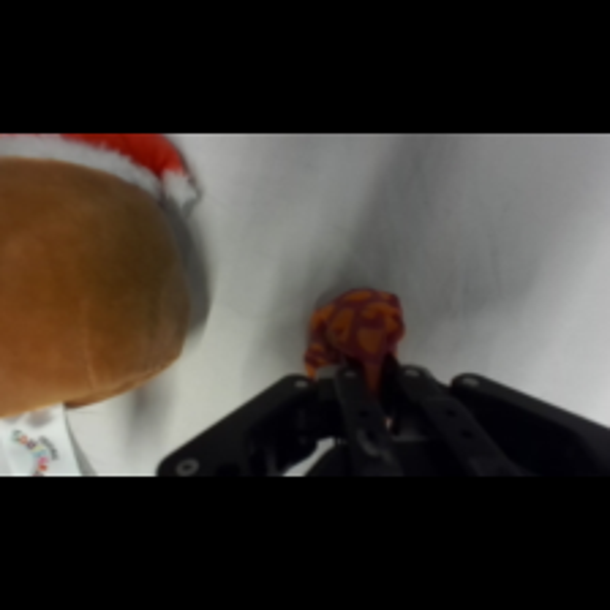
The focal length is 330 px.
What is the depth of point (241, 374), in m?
0.185
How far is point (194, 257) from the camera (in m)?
0.171
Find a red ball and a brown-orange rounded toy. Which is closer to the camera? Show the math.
Red ball: pixel (358, 325), depth ≈ 14.3 cm
Brown-orange rounded toy: pixel (83, 287), depth ≈ 10.6 cm
Depths: 10.6 < 14.3
Closer to the camera: brown-orange rounded toy
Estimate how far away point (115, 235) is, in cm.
11.4
